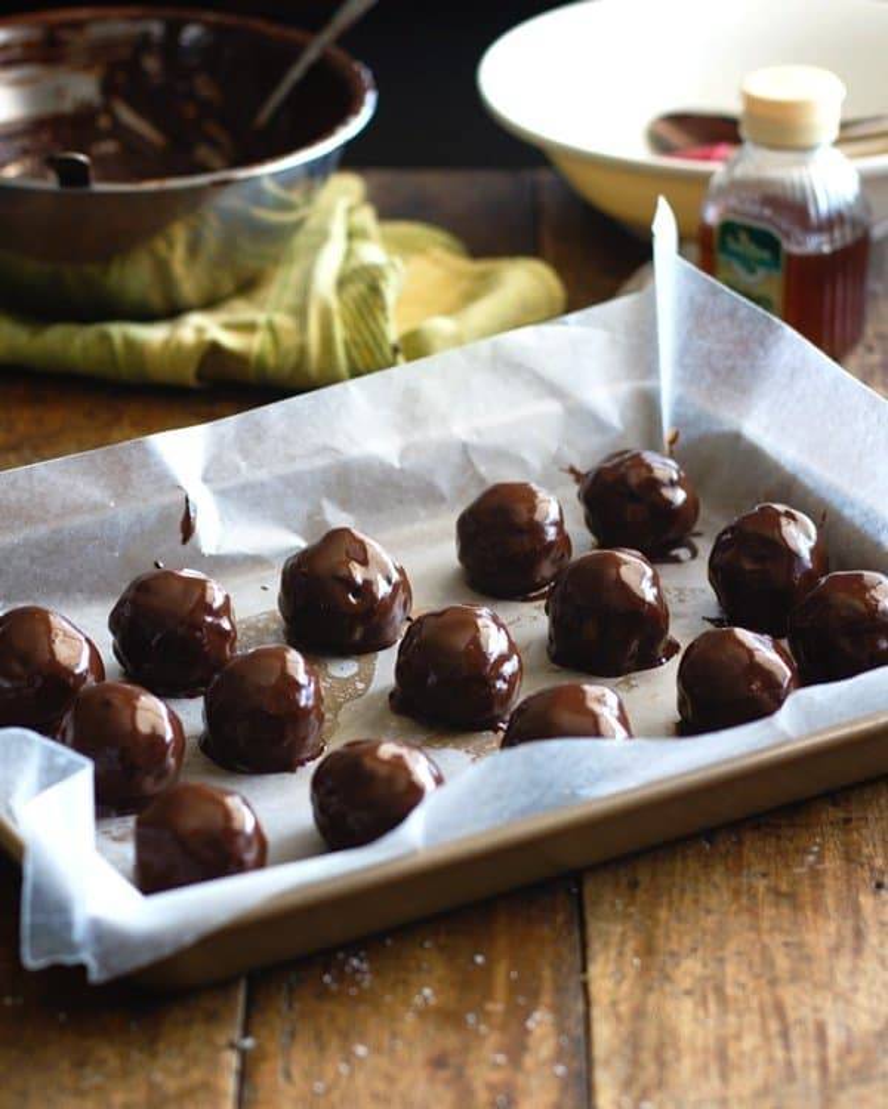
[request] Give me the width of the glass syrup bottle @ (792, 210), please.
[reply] 2.5 in
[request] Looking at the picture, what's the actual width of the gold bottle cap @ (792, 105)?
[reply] 1.4 in
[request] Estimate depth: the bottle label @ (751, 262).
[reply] 44.8 in
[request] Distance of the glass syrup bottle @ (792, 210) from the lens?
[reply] 44.4 in
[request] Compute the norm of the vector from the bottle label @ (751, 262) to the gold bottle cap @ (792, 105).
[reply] 2.7 in
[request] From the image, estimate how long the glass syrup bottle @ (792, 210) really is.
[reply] 4.4 in
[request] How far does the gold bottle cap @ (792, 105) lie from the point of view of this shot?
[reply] 43.2 in
